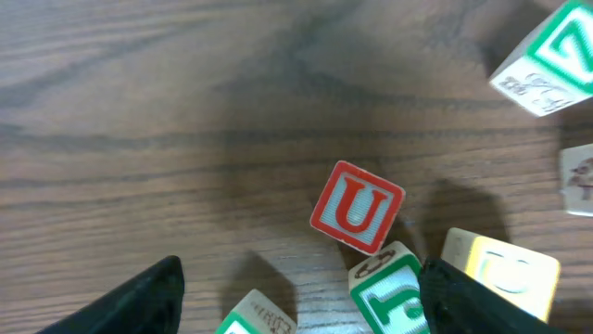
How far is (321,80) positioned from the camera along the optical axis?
16.0 cm

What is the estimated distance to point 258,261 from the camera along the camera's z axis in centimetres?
15.7

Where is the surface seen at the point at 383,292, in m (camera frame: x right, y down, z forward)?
(0.033, 0.049, 0.118)

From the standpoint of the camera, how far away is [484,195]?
0.143 m

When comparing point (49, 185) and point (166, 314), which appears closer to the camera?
point (166, 314)

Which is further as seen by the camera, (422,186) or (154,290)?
(422,186)

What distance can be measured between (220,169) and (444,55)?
131mm

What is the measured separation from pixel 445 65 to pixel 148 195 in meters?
0.174

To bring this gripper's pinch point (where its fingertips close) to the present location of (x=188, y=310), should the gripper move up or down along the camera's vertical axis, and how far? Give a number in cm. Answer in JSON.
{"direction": "down", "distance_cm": 4.3}

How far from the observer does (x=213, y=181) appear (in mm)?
165

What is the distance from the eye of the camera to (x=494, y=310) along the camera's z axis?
6.2 centimetres

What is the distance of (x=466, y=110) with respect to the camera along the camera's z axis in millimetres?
148

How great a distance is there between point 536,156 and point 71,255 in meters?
0.254

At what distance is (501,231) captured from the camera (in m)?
0.140

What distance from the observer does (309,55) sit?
163 mm

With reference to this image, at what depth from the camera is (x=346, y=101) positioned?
0.157 m

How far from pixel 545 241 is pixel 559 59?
0.080 meters

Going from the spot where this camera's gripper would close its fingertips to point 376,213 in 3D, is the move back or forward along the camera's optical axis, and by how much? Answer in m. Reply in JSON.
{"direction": "forward", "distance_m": 0.026}

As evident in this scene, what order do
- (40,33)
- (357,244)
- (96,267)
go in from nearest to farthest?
(357,244) < (96,267) < (40,33)

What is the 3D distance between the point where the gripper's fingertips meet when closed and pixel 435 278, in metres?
0.041

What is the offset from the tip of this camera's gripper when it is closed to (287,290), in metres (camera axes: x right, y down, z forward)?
(-0.005, 0.029, 0.058)

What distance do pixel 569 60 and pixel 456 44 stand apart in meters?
0.048

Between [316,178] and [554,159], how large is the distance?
4.42 inches

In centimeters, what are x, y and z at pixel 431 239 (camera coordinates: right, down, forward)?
(6.4, 3.5, 14.5)

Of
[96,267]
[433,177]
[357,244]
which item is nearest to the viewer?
[357,244]

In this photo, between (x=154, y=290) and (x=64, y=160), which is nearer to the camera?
(x=154, y=290)

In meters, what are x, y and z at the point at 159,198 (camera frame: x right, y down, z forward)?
(-0.078, 0.017, 0.169)
